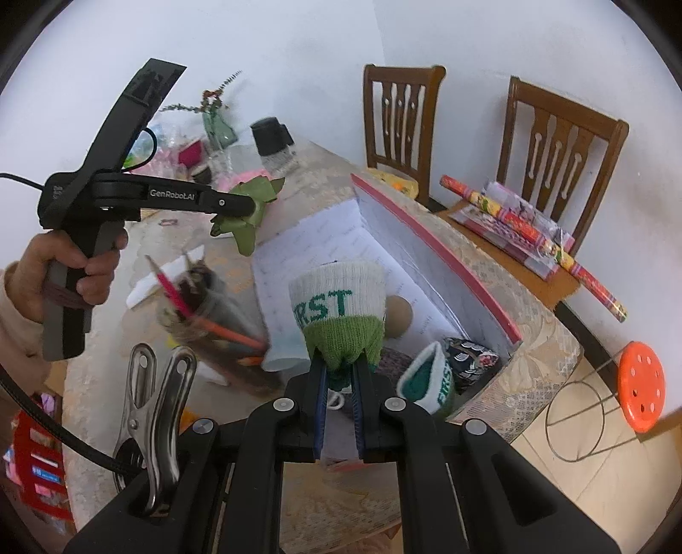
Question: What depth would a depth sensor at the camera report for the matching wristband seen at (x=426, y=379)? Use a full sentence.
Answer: In this image, the depth of the matching wristband seen at (x=426, y=379) is roughly 17.8 centimetres.

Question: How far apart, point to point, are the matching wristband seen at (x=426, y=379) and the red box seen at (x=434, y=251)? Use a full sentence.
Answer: Between the matching wristband seen at (x=426, y=379) and the red box seen at (x=434, y=251), the distance is 10.8 centimetres.

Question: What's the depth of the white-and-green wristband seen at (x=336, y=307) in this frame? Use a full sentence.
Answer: The distance from the camera to the white-and-green wristband seen at (x=336, y=307) is 11.0 centimetres.

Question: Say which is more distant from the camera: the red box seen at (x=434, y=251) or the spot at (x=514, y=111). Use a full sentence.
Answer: Between the red box seen at (x=434, y=251) and the spot at (x=514, y=111), the object deeper in the scene is the spot at (x=514, y=111).

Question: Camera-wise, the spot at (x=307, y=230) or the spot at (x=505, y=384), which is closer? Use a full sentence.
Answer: The spot at (x=307, y=230) and the spot at (x=505, y=384) differ in depth, and the closer of them is the spot at (x=505, y=384).

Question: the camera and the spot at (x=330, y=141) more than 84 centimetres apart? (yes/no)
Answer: Yes

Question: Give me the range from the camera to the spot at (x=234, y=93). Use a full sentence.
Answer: The depth of the spot at (x=234, y=93) is 87.9 centimetres.

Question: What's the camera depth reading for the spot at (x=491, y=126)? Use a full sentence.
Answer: From the lens, the spot at (x=491, y=126) is about 76.1 centimetres away.

